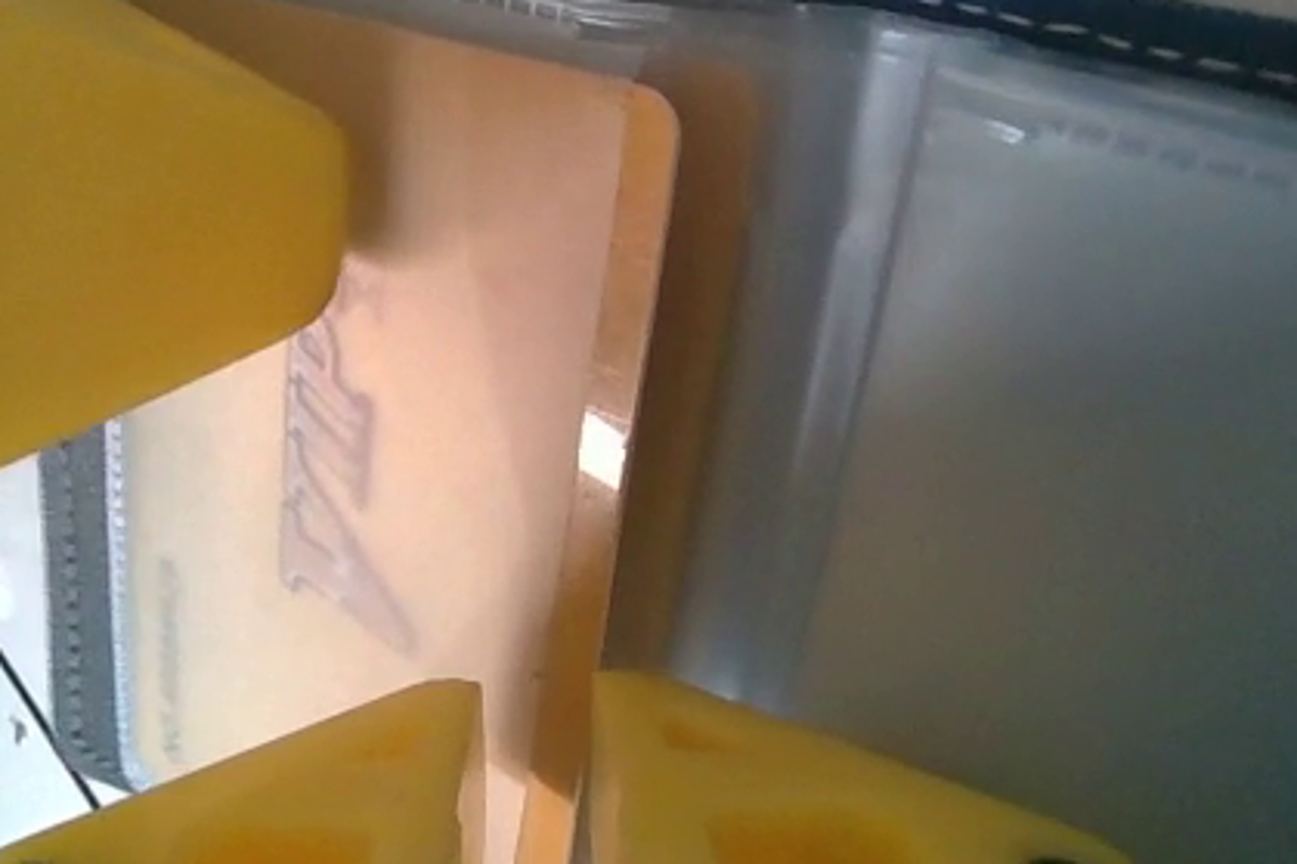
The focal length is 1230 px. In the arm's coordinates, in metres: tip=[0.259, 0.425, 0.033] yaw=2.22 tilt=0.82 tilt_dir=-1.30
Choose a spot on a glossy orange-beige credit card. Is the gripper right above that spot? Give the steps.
Glossy orange-beige credit card: pixel (453, 339)
Going straight down, the gripper lands at: (578, 716)
Offset right in the image: about -0.012 m
Offset up in the image: about 0.029 m
Image right, in the arm's axes = (cos(yaw), sin(yaw)) = (cos(2.22), sin(2.22)) = (-0.605, 0.797)
Image up, in the arm's axes = (-sin(yaw), cos(yaw)) = (-0.797, -0.605)
Move = offset right * image right + offset up * image up = -0.012 * (-0.605, 0.797) + 0.029 * (-0.797, -0.605) = (-0.016, -0.027) m
New position = tip + move = (0.259, 0.425) + (-0.016, -0.027) = (0.243, 0.398) m
Distance to move = sqrt((-0.016)^2 + (-0.027)^2) = 0.031 m
Lined up (within 0.02 m)? 0.031 >= 0.02, so no
